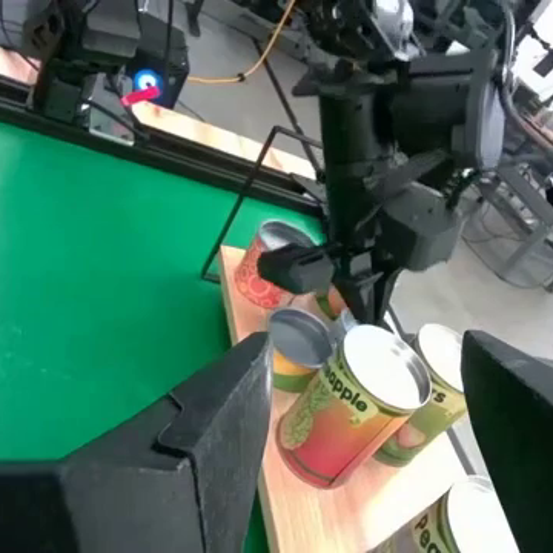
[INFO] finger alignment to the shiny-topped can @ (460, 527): 6 centimetres to the right; 16 centimetres down.
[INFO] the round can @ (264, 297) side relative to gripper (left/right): Left.
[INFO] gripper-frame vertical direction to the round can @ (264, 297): Down.
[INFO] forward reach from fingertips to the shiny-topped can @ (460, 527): 10 centimetres.
